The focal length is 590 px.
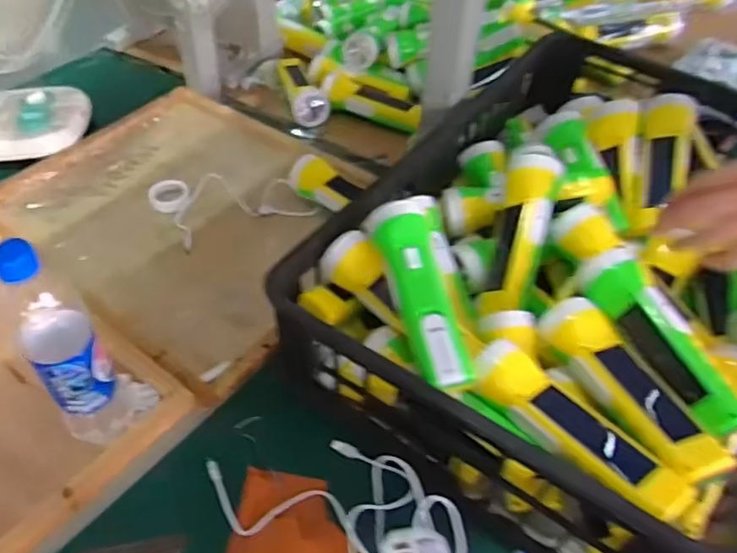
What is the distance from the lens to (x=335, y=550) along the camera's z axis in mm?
476

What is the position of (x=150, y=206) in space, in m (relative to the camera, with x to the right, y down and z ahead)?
(-0.303, -0.096, 0.797)

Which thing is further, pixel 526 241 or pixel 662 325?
pixel 526 241

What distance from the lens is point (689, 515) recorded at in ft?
1.559

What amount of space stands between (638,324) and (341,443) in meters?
0.280

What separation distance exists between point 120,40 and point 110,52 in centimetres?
3.8

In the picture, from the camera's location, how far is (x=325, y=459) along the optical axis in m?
0.553

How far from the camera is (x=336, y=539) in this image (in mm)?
483

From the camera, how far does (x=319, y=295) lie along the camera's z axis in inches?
21.85

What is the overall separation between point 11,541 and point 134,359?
0.666 feet

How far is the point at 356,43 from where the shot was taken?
3.231ft

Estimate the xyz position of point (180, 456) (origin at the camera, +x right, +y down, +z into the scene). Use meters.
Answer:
(-0.184, 0.176, 0.552)

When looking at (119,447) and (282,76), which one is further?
(282,76)

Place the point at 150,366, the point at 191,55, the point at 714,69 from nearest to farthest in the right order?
1. the point at 150,366
2. the point at 191,55
3. the point at 714,69

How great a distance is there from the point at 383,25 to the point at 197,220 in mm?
511

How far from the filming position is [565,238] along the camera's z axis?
0.617 m

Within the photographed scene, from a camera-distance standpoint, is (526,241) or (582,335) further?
(526,241)

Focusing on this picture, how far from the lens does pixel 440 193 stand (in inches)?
27.37

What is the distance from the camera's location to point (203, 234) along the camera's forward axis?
0.775 m

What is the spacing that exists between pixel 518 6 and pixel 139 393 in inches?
35.35

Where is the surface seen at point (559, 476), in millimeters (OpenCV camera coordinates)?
(132, 140, 420)

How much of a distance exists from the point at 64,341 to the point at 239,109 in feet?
2.106

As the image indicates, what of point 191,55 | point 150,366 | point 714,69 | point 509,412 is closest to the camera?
point 509,412
